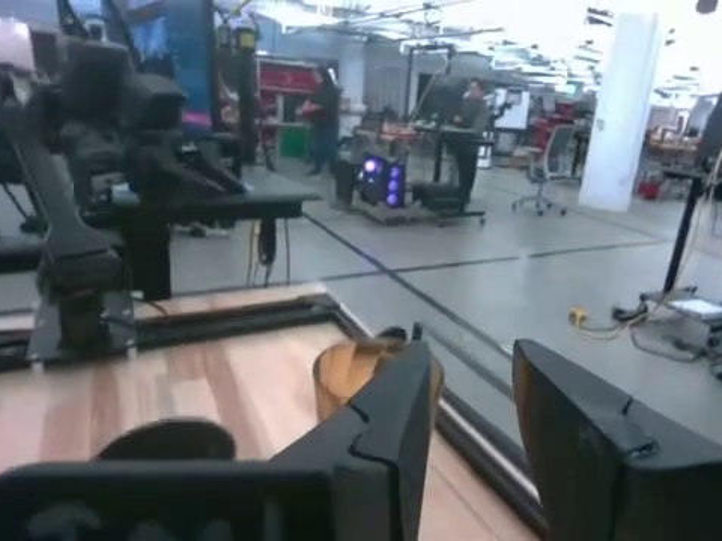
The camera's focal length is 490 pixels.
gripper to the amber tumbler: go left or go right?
left

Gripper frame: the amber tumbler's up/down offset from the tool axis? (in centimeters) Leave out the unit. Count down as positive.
13.7

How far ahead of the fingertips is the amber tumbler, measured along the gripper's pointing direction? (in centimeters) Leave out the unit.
21.9

